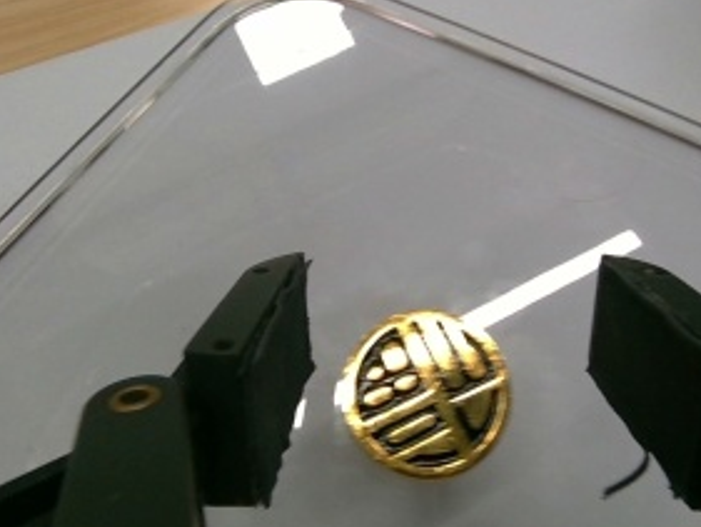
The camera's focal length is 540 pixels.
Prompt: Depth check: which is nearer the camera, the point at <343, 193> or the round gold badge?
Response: The round gold badge.

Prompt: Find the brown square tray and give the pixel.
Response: Not in the image.

